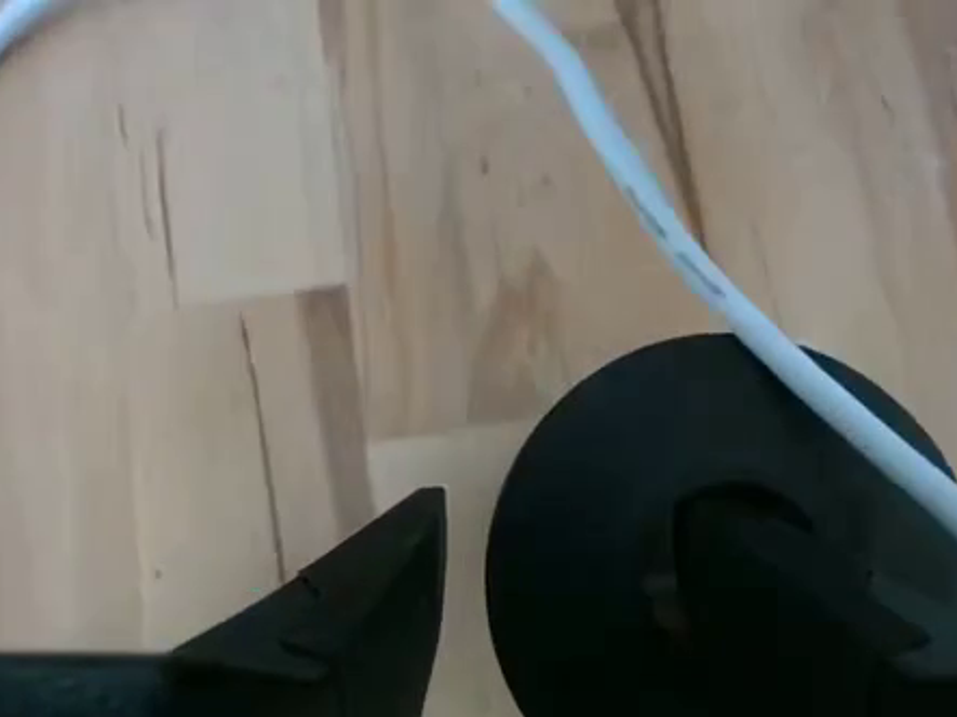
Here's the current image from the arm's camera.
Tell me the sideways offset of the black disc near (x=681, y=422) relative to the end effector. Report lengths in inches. right by 0.6
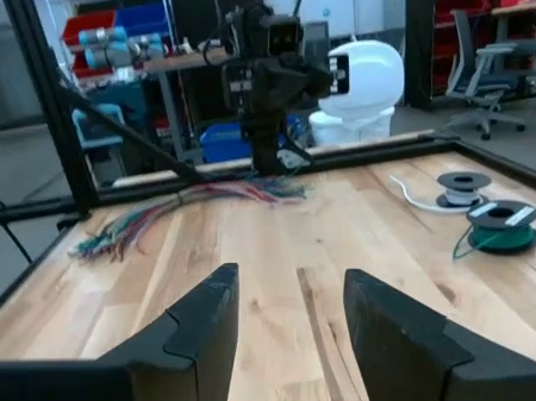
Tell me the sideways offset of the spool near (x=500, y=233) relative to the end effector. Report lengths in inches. right by 9.5
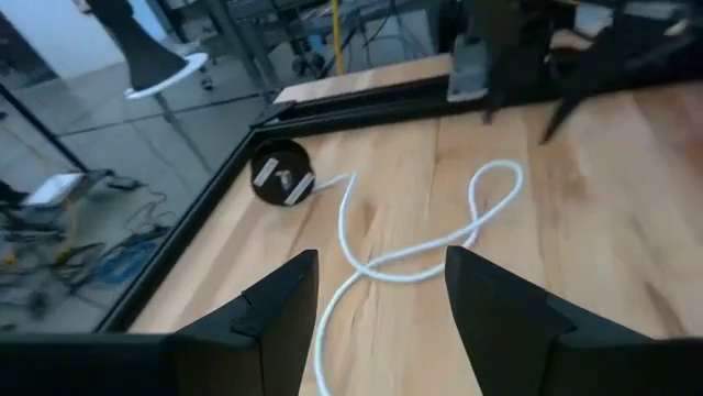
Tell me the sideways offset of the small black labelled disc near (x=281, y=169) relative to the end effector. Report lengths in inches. left by 3.4
